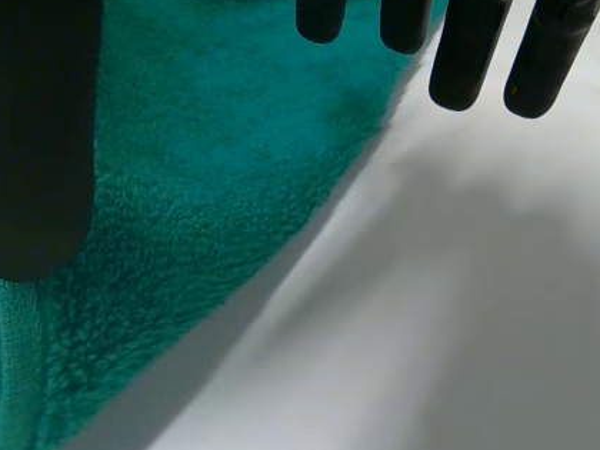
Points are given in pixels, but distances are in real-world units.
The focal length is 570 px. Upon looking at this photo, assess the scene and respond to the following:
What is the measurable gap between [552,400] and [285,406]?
6.7 cm

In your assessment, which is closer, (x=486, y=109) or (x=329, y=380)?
(x=329, y=380)

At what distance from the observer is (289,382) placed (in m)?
0.15

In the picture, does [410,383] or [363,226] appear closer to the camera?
[410,383]

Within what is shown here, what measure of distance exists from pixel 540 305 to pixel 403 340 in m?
0.04

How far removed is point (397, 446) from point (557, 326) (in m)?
0.06

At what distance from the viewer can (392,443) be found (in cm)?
13.8

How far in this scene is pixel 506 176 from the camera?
0.20 m

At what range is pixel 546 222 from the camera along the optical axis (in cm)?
18.0

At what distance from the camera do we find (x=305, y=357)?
0.15 metres

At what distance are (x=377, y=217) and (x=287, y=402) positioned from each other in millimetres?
67

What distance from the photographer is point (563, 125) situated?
21.7cm

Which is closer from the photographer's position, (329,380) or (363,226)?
(329,380)

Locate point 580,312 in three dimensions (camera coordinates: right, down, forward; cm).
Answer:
(7.8, 2.4, 15.4)

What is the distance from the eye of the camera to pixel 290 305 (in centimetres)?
16.2

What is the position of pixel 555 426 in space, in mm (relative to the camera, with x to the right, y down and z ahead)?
(62, 49, 136)

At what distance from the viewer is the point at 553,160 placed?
0.20m
